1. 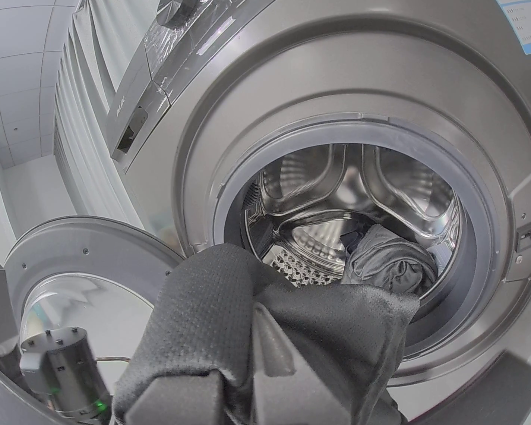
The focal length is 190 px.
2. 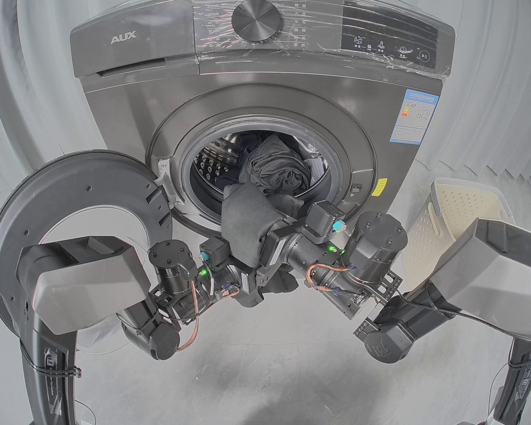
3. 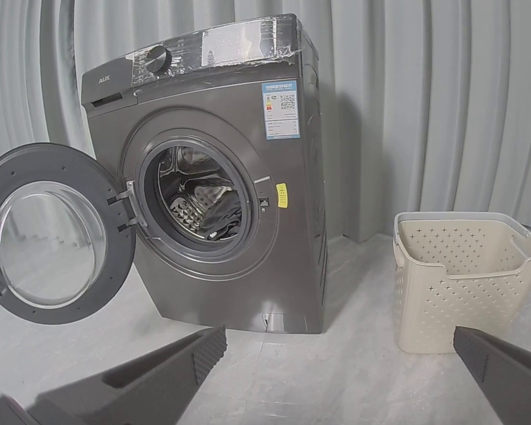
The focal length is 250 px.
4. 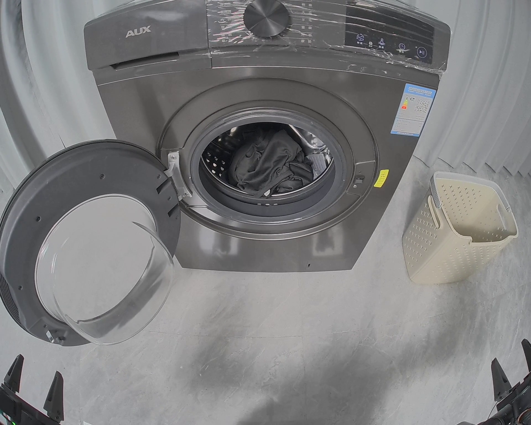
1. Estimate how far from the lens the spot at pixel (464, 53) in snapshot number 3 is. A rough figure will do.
Estimated at 64 cm.
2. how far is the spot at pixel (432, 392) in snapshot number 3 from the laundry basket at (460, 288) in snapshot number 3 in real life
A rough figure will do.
Roughly 30 cm.
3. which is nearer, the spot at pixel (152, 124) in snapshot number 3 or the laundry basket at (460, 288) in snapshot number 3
The laundry basket at (460, 288) in snapshot number 3, I think.
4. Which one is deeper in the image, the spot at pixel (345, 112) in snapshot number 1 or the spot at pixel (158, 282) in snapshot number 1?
The more distant is the spot at pixel (158, 282) in snapshot number 1.
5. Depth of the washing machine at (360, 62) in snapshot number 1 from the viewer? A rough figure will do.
It's roughly 11 cm from the lens.
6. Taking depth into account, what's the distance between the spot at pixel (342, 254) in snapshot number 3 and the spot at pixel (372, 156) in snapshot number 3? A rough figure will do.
Around 47 cm.
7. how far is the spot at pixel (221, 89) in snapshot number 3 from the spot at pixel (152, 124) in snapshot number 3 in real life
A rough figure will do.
About 20 cm apart.
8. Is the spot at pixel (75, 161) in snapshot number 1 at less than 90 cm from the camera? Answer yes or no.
no
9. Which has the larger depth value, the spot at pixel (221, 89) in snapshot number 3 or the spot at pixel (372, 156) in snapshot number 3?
The spot at pixel (372, 156) in snapshot number 3, it's more distant.
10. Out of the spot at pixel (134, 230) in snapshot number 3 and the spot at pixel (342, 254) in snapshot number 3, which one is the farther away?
Farther: the spot at pixel (342, 254) in snapshot number 3
